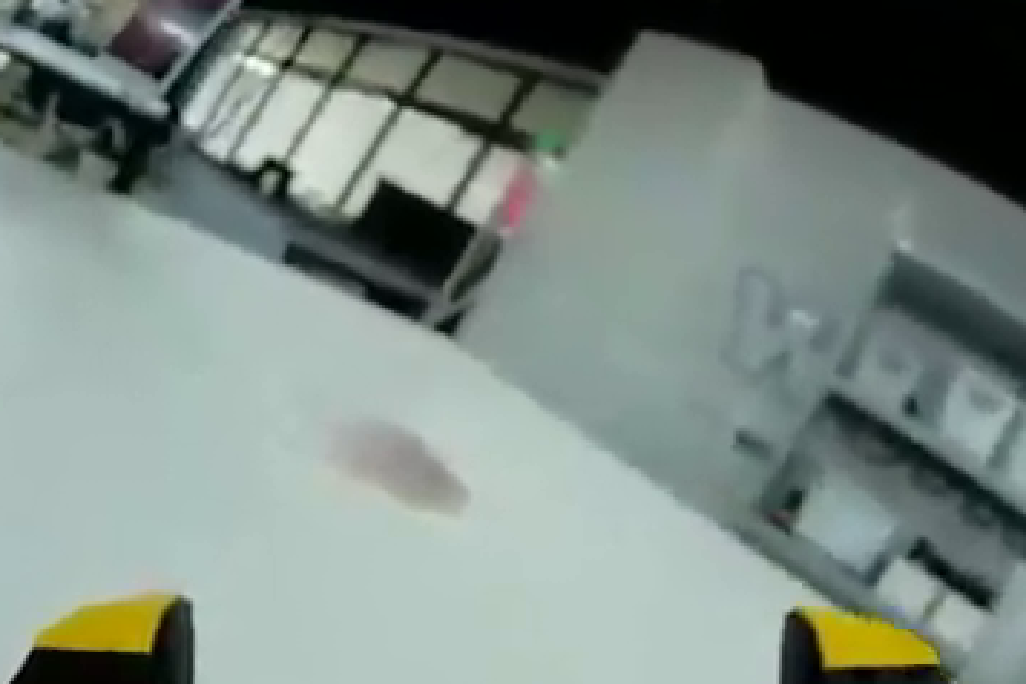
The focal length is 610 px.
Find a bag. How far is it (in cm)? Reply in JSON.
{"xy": [395, 461], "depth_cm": 44.7}
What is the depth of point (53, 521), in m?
0.17
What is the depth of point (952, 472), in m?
1.99
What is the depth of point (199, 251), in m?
0.74
